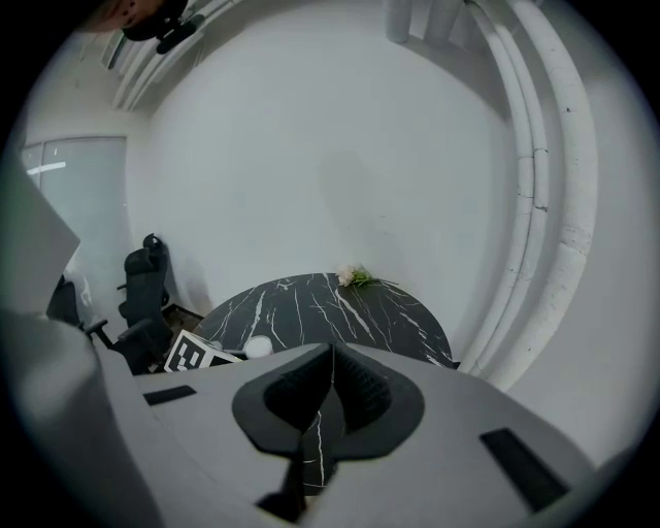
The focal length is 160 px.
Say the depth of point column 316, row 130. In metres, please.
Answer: 0.628 m.
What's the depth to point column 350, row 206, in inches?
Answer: 28.3 in.
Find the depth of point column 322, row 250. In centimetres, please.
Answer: 82.5 cm.
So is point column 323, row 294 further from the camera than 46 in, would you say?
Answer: No.
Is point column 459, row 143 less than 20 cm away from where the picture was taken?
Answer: No.
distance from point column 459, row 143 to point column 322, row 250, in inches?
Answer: 34.6 in.
